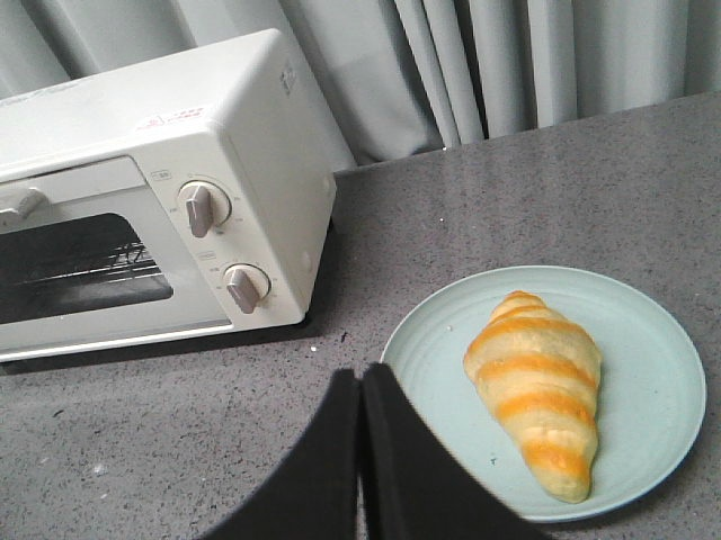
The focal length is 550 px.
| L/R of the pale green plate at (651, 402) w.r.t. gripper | Right. |
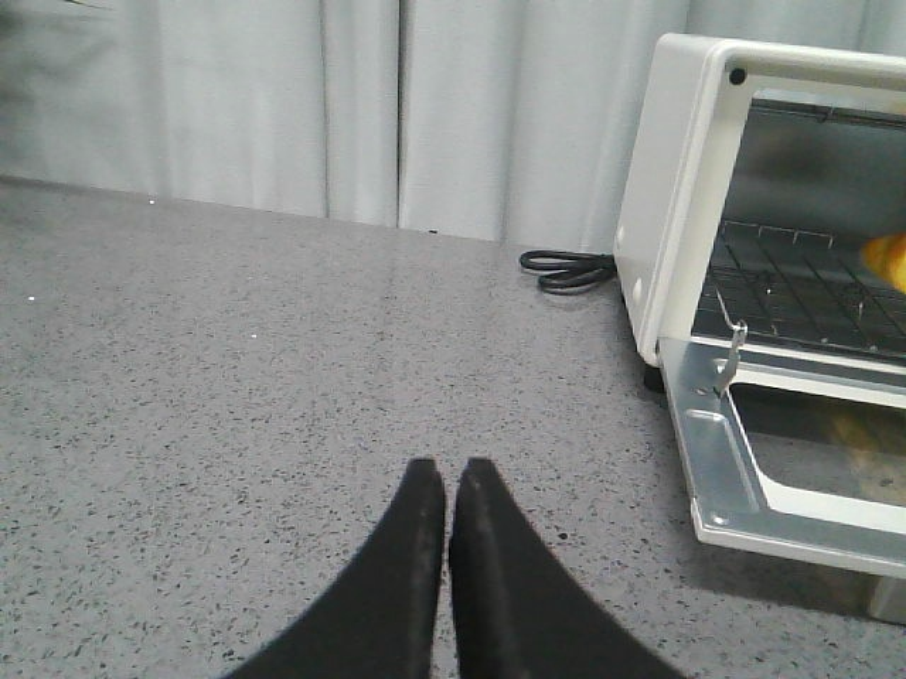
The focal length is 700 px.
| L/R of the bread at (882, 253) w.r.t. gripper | Right. |
